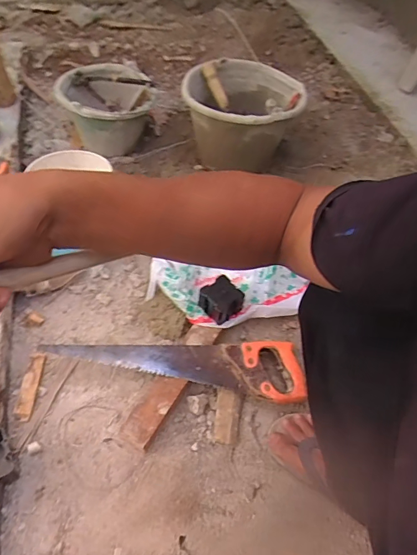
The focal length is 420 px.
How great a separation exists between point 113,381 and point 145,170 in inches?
23.87

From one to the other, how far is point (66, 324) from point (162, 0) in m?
1.890

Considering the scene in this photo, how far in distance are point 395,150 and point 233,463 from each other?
0.894 m

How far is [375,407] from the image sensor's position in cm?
37.0

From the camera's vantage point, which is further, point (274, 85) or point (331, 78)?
point (331, 78)

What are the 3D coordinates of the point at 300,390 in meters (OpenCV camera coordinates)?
(0.160, 0.197, 0.733)

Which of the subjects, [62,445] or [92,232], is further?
[62,445]

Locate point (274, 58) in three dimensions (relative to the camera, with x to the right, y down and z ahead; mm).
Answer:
(254, -844, 1626)

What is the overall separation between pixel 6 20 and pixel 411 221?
82.61 inches

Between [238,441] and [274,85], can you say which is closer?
[238,441]

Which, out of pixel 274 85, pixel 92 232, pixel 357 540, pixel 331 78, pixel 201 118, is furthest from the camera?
pixel 331 78

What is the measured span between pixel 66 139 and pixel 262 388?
0.916 metres

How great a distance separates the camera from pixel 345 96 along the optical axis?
1.289 m

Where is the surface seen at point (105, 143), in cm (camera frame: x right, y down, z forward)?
(-27.4, -35.7, 111.8)

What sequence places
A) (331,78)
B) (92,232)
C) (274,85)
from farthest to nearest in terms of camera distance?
1. (331,78)
2. (274,85)
3. (92,232)

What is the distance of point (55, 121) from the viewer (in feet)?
4.146

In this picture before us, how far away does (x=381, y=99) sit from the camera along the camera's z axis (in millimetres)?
1181

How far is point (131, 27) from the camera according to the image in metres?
1.845

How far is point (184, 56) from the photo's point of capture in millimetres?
1626

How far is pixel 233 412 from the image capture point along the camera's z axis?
71.6 cm

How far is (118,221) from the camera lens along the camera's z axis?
306mm

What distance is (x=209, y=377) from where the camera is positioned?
0.734 meters
